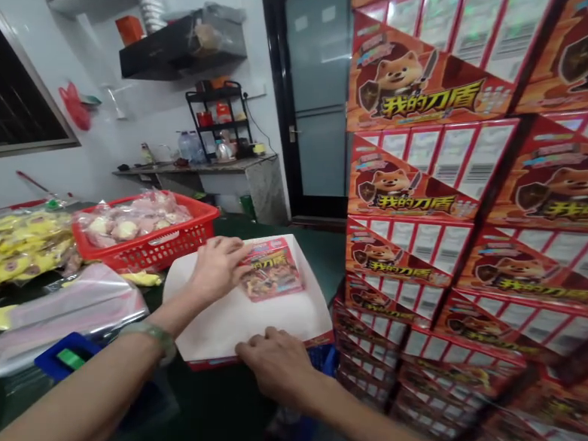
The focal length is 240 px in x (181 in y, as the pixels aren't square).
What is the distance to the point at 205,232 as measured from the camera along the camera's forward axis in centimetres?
59.0

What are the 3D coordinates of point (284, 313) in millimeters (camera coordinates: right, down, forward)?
(-20, 214, 418)

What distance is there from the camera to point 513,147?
0.30 metres

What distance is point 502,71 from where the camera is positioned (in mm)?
265

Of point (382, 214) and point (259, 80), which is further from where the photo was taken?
point (259, 80)

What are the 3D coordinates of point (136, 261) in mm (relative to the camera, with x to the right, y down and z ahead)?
(-355, 125, 478)

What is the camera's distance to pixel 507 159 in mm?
306

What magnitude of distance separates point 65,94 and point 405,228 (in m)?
2.64

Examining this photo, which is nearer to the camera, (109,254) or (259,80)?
(109,254)

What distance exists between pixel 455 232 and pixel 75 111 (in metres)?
2.71

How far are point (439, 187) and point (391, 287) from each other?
259 mm

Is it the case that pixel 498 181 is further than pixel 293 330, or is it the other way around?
pixel 293 330

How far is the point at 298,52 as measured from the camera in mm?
1494

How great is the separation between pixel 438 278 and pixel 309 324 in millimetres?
221

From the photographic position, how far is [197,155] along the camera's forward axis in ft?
6.45

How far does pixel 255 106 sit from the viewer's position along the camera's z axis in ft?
5.54

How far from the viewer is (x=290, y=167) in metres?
2.02

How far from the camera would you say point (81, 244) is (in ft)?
1.41

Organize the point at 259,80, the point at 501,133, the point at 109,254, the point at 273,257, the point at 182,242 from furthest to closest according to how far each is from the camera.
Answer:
the point at 259,80 → the point at 182,242 → the point at 109,254 → the point at 273,257 → the point at 501,133

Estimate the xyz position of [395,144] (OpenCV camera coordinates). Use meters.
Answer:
(0.118, -0.124, 0.325)

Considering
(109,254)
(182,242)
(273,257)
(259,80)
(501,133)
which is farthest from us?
(259,80)

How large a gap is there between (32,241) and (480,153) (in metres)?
0.99

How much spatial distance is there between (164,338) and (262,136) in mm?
1897
